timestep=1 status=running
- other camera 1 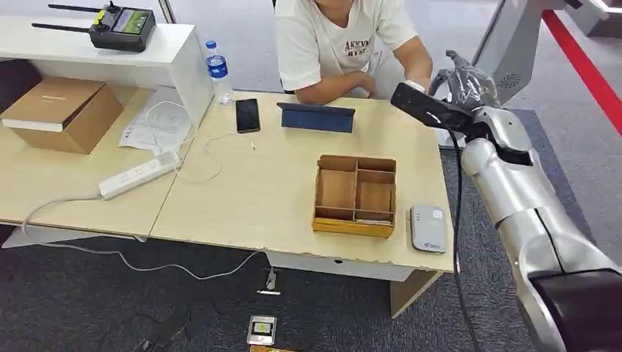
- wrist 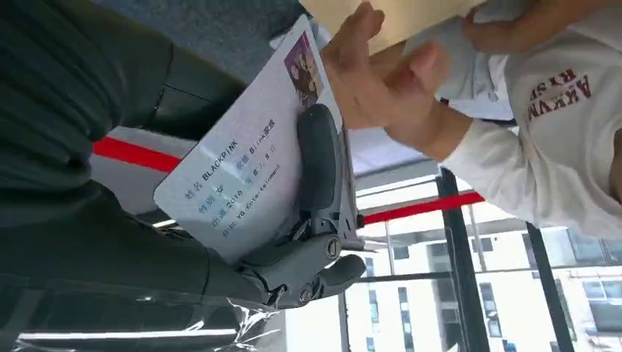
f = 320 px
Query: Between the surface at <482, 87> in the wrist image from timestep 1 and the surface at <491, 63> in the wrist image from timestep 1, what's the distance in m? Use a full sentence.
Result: The distance from the surface at <482, 87> in the wrist image from timestep 1 to the surface at <491, 63> in the wrist image from timestep 1 is 0.075 m.
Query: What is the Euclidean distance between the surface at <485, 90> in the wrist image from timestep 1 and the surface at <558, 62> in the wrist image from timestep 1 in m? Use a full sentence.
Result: distance from the surface at <485, 90> in the wrist image from timestep 1 to the surface at <558, 62> in the wrist image from timestep 1 is roughly 0.354 m
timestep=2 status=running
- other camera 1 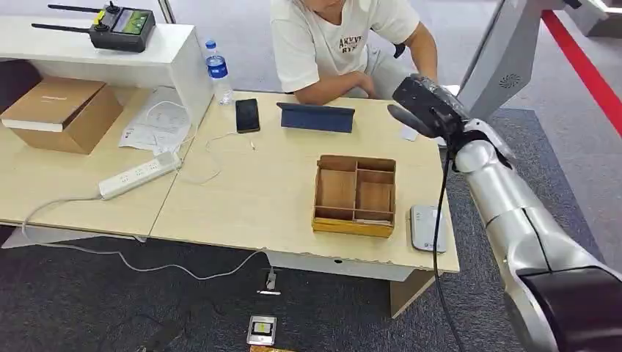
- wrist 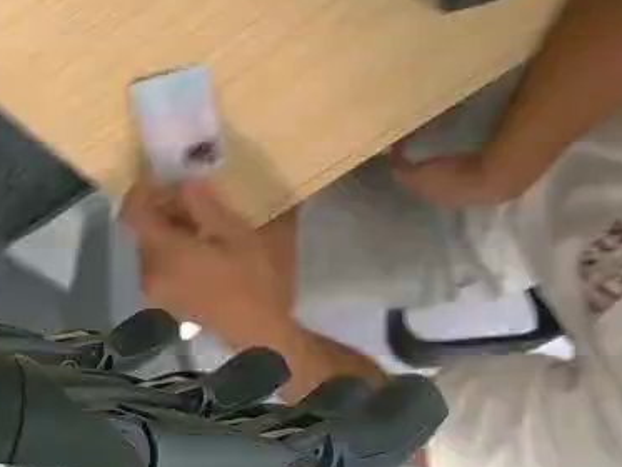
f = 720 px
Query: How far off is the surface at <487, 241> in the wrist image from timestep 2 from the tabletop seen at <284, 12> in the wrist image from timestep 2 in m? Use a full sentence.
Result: The real-world distance between the tabletop seen at <284, 12> in the wrist image from timestep 2 and the surface at <487, 241> in the wrist image from timestep 2 is approximately 0.596 m.
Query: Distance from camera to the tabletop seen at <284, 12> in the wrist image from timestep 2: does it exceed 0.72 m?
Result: no
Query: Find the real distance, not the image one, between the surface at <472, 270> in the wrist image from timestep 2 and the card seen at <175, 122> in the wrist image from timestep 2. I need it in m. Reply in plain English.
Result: Straight-line distance, the surface at <472, 270> in the wrist image from timestep 2 to the card seen at <175, 122> in the wrist image from timestep 2: 0.627 m.
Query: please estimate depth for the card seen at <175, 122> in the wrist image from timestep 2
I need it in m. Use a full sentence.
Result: The camera sees the card seen at <175, 122> in the wrist image from timestep 2 at a depth of 0.508 m.
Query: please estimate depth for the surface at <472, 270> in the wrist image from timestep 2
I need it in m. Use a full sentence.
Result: The distance between the camera and the surface at <472, 270> in the wrist image from timestep 2 comes out to 1.030 m.
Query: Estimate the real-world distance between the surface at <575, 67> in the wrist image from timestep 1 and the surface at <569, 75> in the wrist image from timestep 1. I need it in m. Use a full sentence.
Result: From the surface at <575, 67> in the wrist image from timestep 1 to the surface at <569, 75> in the wrist image from timestep 1 it is 0.014 m.
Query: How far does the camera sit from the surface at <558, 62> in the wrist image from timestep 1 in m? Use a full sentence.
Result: The scene depth at the surface at <558, 62> in the wrist image from timestep 1 is 0.544 m.
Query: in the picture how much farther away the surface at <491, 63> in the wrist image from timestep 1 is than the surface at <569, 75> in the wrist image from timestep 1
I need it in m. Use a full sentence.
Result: Along the optical axis, the surface at <491, 63> in the wrist image from timestep 1 is offset behind the surface at <569, 75> in the wrist image from timestep 1 by 0.301 m.
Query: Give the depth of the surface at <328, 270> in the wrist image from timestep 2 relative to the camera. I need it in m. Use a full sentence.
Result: The surface at <328, 270> in the wrist image from timestep 2 has a depth from the camera of 1.025 m.
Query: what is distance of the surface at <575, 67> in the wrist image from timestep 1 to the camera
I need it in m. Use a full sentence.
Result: The distance between the lens and the surface at <575, 67> in the wrist image from timestep 1 is 0.520 m.
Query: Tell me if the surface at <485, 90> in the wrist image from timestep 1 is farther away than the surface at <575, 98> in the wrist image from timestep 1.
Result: yes
